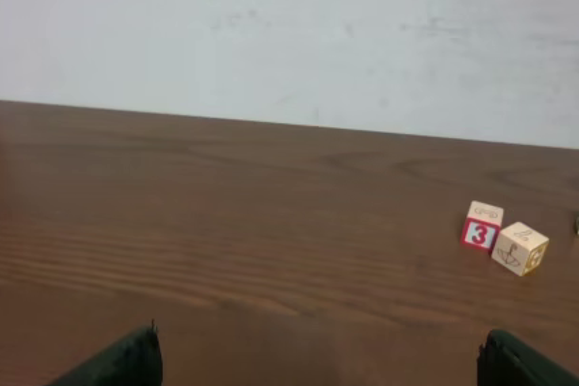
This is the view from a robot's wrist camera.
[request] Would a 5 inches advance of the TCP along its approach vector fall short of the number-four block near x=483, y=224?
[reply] Yes.
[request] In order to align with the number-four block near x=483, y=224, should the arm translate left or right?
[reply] right
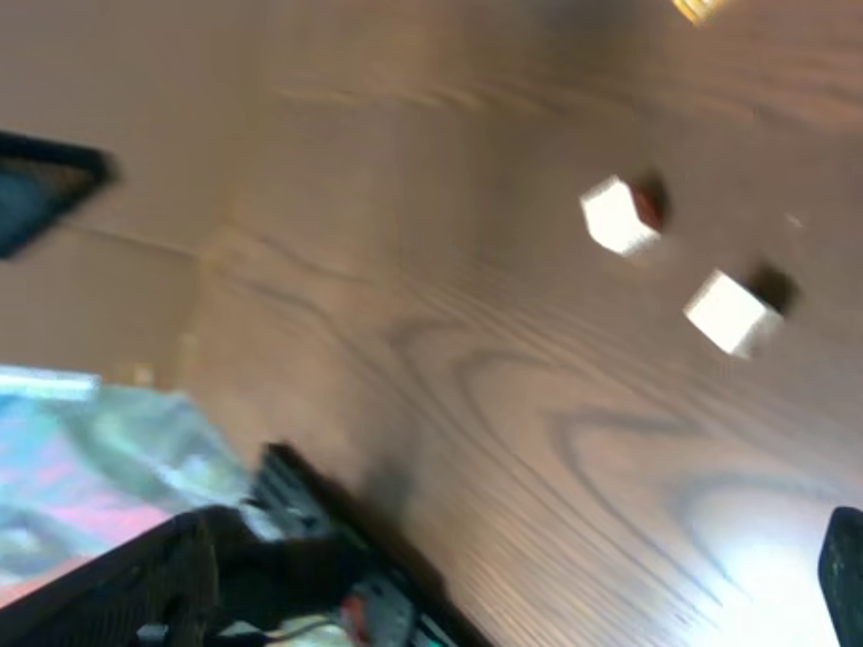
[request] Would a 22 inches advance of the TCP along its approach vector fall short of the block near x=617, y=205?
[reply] No.
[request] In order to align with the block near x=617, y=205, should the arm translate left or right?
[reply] right
